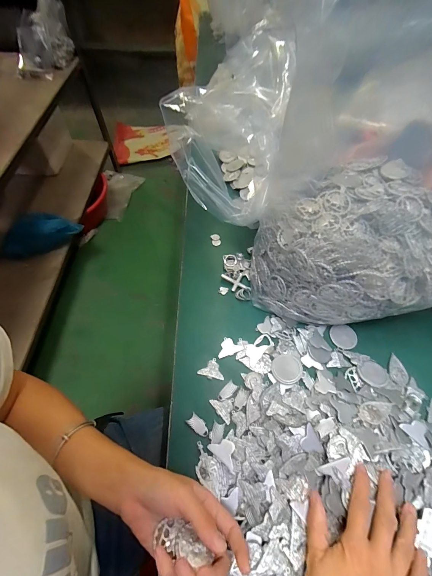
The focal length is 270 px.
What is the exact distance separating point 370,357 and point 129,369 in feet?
3.611

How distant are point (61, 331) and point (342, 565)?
1.216 m

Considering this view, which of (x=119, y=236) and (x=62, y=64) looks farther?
(x=119, y=236)

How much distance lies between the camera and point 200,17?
0.993m

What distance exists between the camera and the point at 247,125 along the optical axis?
1.640ft

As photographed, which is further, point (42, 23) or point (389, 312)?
point (42, 23)

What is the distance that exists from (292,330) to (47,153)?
1358 millimetres

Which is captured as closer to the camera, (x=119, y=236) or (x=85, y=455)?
(x=85, y=455)

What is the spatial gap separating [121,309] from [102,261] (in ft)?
0.766

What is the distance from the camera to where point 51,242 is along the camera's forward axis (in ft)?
3.476

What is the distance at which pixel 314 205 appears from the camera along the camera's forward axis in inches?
13.75

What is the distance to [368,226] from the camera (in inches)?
13.19

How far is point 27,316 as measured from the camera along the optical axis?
1067 mm

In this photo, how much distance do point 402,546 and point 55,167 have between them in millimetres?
1626

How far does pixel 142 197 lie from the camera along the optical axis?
151.3 cm

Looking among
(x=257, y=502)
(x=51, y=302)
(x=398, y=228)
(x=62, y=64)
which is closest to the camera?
(x=257, y=502)

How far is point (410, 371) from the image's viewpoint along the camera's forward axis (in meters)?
0.385

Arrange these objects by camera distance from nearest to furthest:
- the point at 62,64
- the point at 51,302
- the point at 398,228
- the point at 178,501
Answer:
the point at 178,501, the point at 398,228, the point at 62,64, the point at 51,302

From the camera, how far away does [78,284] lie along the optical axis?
1188mm

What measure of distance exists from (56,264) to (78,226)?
0.174m

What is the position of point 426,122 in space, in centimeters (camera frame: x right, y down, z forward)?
(34.9, -27.6, 45.7)

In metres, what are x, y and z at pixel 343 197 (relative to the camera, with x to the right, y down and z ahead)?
(0.163, -0.115, 0.351)

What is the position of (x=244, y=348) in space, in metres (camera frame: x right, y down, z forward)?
(0.040, 0.086, 0.393)
